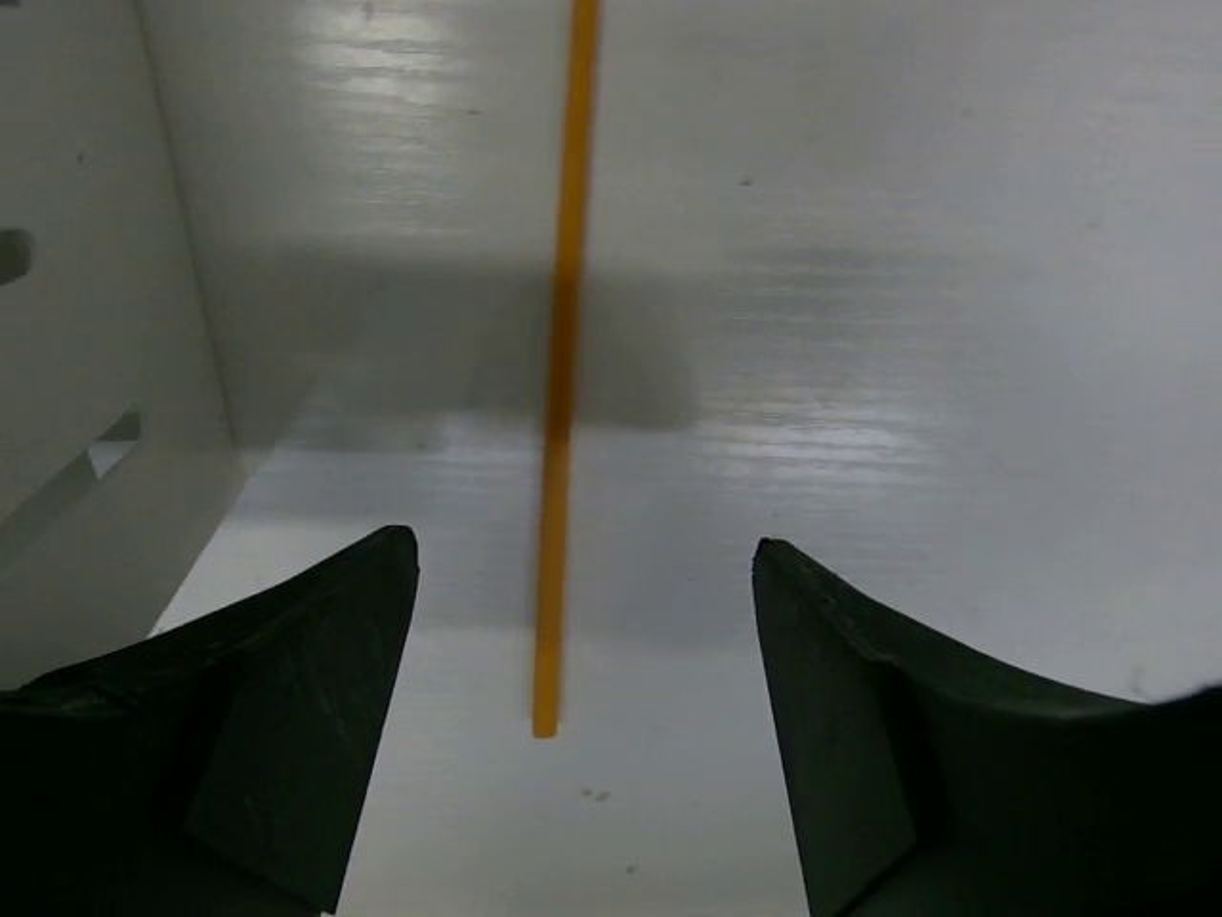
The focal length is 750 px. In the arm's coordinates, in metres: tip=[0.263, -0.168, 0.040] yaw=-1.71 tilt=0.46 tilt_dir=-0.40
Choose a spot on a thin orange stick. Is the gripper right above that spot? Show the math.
Thin orange stick: at (583, 46)
Going straight down, the gripper lands at: (569, 477)
Offset right in the picture ≈ 0.005 m
Offset up in the picture ≈ 0.090 m
Picture right, in the arm's axes = (cos(yaw), sin(yaw)) = (cos(-1.71), sin(-1.71)) = (-0.139, -0.990)
Picture up, in the arm's axes = (-sin(yaw), cos(yaw)) = (0.990, -0.139)
Move = offset right × picture right + offset up × picture up = 0.005 × (-0.139, -0.990) + 0.090 × (0.990, -0.139) = (0.088, -0.017) m
Target = tip + move = (0.263, -0.168) + (0.088, -0.017) = (0.351, -0.185) m
Length of the move = √(0.088² + (-0.017)²) = 0.090 m
Lined up (within 0.02 m)? 0.090 ≥ 0.02, so no
